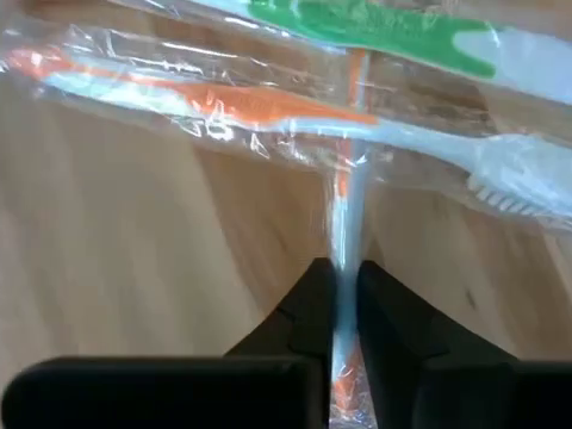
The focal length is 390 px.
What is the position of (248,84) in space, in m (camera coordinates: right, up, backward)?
(-0.011, 0.039, -0.117)

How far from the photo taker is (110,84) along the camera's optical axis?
128 millimetres

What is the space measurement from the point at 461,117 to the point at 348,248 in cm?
4.8

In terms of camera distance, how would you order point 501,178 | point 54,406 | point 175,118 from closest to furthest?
point 54,406, point 501,178, point 175,118

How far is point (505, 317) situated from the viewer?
0.101m

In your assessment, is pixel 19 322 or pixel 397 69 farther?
pixel 19 322

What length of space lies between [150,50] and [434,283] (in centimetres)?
11.2

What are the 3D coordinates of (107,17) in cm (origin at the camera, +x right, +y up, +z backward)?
(-5.9, 6.5, -13.1)

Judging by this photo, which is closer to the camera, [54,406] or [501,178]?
[54,406]

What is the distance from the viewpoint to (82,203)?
0.425ft

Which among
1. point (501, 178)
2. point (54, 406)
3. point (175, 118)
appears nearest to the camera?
point (54, 406)

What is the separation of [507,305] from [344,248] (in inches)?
1.85

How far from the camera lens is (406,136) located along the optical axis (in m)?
0.105

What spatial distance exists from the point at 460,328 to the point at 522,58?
7.8cm

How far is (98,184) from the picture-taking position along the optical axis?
0.128 meters

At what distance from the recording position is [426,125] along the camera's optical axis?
0.106 m

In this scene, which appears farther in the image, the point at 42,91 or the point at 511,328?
the point at 42,91

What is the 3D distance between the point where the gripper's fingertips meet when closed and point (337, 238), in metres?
0.013

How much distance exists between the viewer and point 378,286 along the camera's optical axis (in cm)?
8.6

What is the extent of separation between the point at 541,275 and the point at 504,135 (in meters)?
0.040

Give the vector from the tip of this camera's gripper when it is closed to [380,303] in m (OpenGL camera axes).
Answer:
(0.002, 0.002, 0.031)

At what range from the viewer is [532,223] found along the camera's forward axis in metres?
0.100

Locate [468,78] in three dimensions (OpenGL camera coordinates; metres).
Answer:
(0.051, 0.038, -0.104)

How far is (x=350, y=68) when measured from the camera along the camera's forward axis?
112 millimetres

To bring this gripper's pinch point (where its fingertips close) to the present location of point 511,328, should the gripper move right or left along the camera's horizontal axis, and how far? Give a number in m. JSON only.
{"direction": "right", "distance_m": 0.045}

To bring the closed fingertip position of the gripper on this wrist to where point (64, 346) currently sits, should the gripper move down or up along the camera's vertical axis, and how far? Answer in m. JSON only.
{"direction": "down", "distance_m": 0.023}

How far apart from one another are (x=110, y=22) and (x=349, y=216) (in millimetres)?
101
